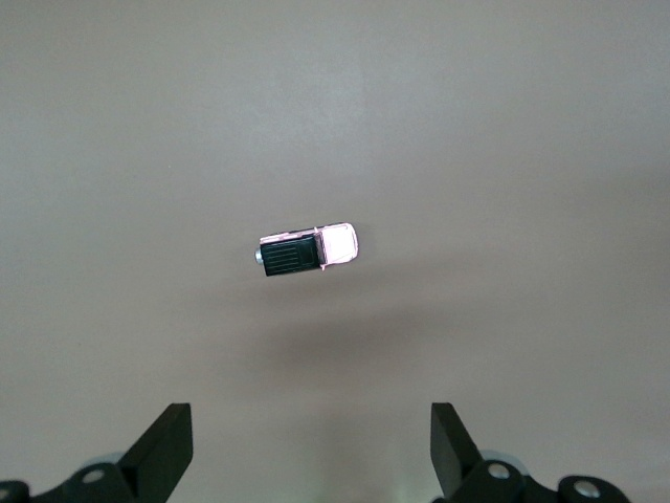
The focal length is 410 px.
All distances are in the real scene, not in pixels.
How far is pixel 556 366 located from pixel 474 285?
0.177 metres

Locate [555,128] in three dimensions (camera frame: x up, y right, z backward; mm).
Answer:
(168, 286, -530)

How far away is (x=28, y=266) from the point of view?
56.7 cm

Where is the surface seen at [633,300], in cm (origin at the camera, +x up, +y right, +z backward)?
(-6.3, 42.0, -57.2)

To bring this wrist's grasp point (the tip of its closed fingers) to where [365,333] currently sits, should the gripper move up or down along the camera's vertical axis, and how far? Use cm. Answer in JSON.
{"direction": "down", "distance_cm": 4.9}

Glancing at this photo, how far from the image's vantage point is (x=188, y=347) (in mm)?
588

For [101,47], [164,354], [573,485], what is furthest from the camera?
[164,354]

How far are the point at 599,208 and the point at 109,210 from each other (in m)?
0.670

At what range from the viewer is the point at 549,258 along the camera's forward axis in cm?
56.1

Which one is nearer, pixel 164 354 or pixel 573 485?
pixel 573 485

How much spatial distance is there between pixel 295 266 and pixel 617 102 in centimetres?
46.9

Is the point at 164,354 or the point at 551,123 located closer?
the point at 551,123

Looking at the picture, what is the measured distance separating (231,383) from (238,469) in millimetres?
146

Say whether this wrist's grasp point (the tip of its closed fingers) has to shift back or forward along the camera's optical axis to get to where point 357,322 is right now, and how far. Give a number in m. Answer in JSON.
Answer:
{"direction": "forward", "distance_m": 0.416}

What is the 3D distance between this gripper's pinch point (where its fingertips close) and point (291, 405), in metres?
0.471

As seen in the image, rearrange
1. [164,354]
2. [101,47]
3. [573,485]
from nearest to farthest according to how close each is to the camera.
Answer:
[573,485]
[101,47]
[164,354]

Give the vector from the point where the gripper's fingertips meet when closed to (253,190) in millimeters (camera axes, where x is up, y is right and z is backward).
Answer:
(151, -103, -383)

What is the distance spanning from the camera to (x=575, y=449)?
0.614 meters

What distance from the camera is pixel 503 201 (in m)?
0.548

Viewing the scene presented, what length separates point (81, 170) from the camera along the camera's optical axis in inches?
21.37

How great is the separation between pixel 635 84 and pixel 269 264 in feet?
1.725

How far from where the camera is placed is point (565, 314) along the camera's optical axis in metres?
0.576

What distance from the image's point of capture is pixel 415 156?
53.8cm

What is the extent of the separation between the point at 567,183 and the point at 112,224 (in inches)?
24.55

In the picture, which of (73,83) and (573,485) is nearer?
(573,485)

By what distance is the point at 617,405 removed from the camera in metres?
0.601

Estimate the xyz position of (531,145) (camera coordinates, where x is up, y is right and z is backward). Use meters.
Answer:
(0.147, 0.256, -0.534)
